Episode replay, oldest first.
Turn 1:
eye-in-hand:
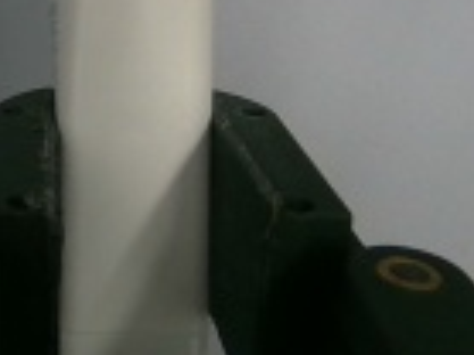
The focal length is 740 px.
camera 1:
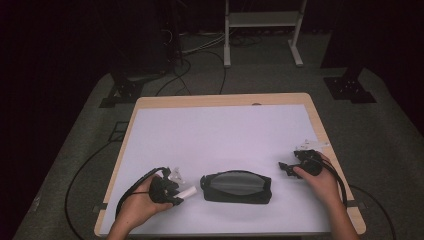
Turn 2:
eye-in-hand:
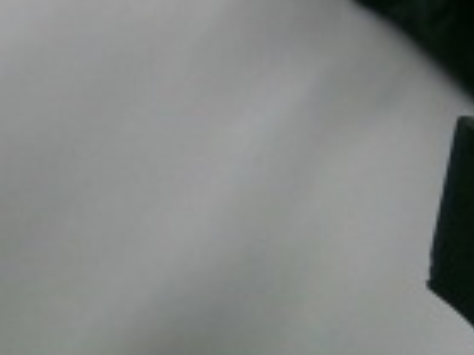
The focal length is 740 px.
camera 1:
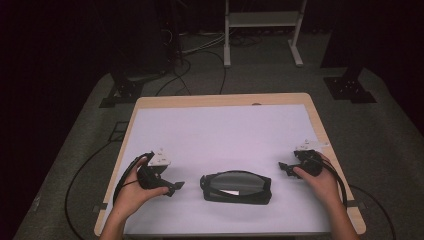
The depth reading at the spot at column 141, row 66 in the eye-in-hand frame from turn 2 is 18 centimetres.
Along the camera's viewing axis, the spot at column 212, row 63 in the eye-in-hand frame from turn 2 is 18 centimetres out.
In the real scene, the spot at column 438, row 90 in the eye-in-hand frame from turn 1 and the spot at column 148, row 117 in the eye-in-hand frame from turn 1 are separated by 7 centimetres, point to point.
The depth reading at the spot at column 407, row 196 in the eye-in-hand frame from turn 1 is 14 centimetres.
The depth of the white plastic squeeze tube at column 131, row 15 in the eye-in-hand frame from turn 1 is 9 centimetres.
